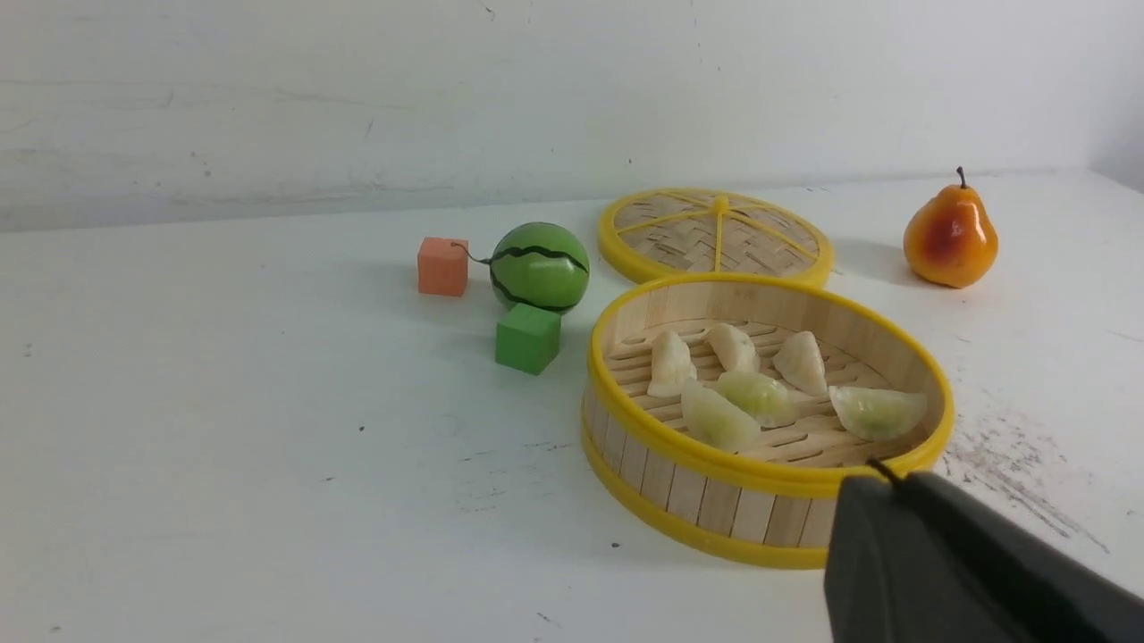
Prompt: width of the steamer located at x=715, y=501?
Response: 8.1 inches

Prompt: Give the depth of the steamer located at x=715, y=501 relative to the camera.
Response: 17.1 inches

